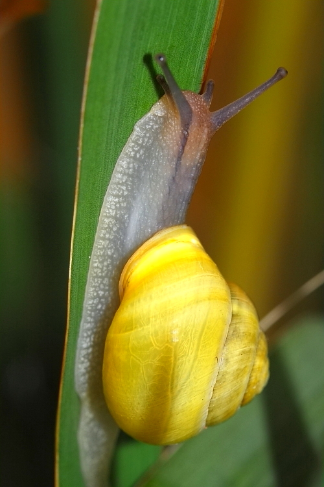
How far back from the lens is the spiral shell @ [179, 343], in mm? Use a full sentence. From the viewpoint of this photo, the spiral shell @ [179, 343] is 53 mm away.
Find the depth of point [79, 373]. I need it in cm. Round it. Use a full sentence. Point [79, 373] lies at roughly 6 cm from the camera.
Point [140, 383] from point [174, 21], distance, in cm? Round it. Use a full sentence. Measured in 3D, the distance from point [140, 383] to point [174, 21] is 3 cm.
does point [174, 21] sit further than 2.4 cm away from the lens yes
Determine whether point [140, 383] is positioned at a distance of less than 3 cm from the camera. no
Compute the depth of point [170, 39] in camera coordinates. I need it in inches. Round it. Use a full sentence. The camera is separated from point [170, 39] by 2 in.
